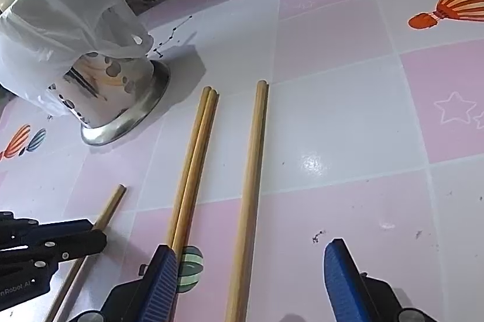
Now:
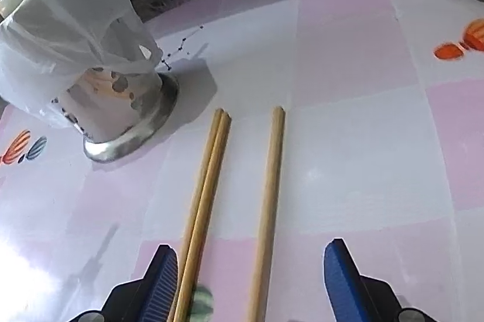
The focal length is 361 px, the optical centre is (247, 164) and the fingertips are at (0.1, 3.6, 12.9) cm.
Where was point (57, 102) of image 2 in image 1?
[54, 88]
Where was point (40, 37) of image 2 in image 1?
[37, 27]
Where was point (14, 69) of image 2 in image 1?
[14, 58]
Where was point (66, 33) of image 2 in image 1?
[62, 23]
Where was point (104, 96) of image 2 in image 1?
[99, 85]
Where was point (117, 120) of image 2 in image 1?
[112, 104]
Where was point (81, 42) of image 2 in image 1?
[76, 30]
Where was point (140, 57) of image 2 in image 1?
[132, 43]
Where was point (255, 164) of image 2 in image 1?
[241, 134]
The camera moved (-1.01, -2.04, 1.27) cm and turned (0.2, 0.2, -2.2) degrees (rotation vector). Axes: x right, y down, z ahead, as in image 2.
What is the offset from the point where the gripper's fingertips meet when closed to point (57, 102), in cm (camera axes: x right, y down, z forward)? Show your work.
In image 1: (54, 88)
Lens distortion: too large to triangulate
Depth by eye: about 28.0 cm
Right of the camera: about -16.6 cm
Down from the camera: about -5.4 cm
Offset = (right, down, depth) - fingertips = (-16.6, -5.4, 28.0) - (0.1, 3.6, 12.9) = (-16.7, -9.0, 15.1) cm
Would the fingertips close on that exact spot? no
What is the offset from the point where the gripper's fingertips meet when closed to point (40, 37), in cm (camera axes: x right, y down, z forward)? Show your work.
In image 1: (37, 27)
Lens distortion: too large to triangulate
Depth by eye: about 22.3 cm
Right of the camera: about -15.4 cm
Down from the camera: about -9.4 cm
Offset = (right, down, depth) - fingertips = (-15.4, -9.4, 22.3) - (0.1, 3.6, 12.9) = (-15.5, -13.0, 9.4) cm
Would the fingertips close on that exact spot? no
